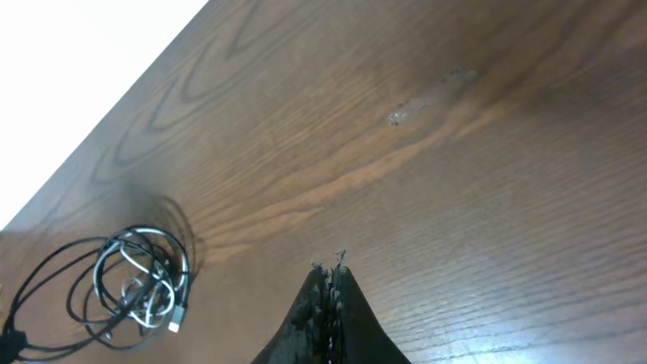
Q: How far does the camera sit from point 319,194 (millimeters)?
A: 338 millimeters.
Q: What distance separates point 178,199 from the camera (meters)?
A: 0.464 meters or so.
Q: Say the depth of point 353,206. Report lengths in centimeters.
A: Approximately 31.7 centimeters.
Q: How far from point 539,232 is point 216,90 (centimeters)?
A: Just about 39.3 centimeters.
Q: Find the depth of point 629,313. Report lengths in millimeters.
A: About 207 millimeters from the camera.
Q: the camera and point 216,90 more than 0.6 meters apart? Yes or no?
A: no
